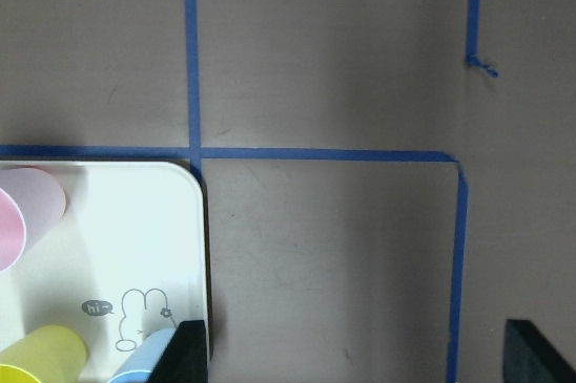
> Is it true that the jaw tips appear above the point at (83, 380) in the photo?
Yes.
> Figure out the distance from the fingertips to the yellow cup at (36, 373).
Around 0.331 m.
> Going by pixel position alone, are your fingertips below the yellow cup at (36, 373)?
No.
